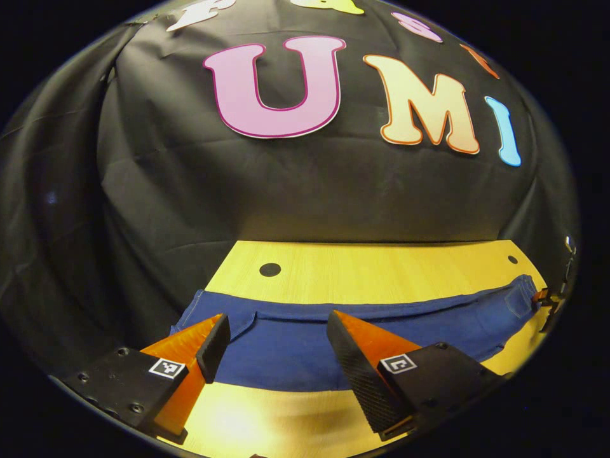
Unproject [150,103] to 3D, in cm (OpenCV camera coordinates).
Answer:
(-34.6, -34.6, 28.2)

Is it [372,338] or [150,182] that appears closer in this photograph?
[372,338]

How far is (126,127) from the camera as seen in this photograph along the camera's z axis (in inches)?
11.98

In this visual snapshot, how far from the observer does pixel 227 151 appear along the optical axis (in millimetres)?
401

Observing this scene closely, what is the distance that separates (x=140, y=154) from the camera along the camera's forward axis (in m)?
0.370

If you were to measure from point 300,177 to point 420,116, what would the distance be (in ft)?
1.149

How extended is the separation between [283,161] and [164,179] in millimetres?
314

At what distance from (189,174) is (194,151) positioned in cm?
7.1

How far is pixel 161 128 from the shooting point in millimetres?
331

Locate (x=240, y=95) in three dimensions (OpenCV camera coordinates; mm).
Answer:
(-119, -313, 317)

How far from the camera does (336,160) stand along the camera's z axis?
43.9 centimetres

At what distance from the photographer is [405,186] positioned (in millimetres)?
479

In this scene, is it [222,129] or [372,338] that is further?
[222,129]

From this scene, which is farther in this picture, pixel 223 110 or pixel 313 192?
pixel 313 192

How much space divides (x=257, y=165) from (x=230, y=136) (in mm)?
100

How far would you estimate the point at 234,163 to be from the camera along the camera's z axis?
423 mm

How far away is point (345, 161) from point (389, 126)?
0.478 feet

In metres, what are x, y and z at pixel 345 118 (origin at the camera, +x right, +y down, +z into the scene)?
(0.097, -0.268, 0.375)

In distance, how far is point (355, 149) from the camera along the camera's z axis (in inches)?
16.61

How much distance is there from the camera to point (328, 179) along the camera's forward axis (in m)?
0.468

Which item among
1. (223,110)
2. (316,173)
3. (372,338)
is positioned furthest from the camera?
(316,173)

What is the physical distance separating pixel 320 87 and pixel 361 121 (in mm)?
122

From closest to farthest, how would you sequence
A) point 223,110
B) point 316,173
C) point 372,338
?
point 372,338, point 223,110, point 316,173
